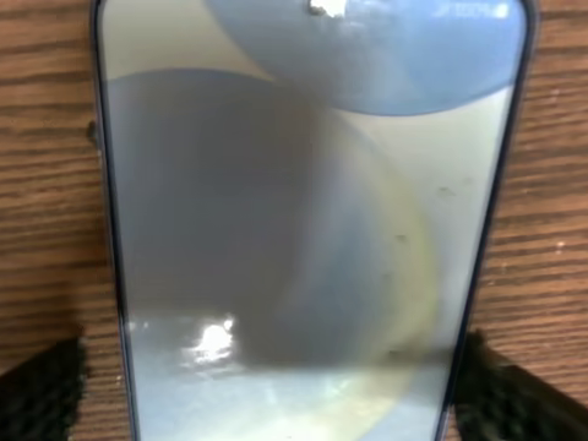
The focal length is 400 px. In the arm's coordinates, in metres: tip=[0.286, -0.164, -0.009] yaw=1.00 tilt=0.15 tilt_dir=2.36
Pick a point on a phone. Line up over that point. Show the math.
Phone: pixel (305, 116)
Spot straight below the gripper: (249, 362)
Gap right in the image ≈ 0.010 m
Gap up in the image ≈ 0.058 m
Image right, in the arm's axes = (cos(yaw), sin(yaw)) = (cos(1.00), sin(1.00)) = (0.540, 0.841)
Image up, in the arm's axes = (-sin(yaw), cos(yaw)) = (-0.841, 0.540)
Move = gap right × image right + gap up × image up = 0.010 × (0.540, 0.841) + 0.058 × (-0.841, 0.540) = (-0.043, 0.040) m
Goal = tip + move = (0.286, -0.164) + (-0.043, 0.040) = (0.243, -0.124) m
Length of the move = √((-0.043)² + 0.040²) = 0.059 m
Already lined up (within 0.02 m)? 0.059 ≥ 0.02, so no
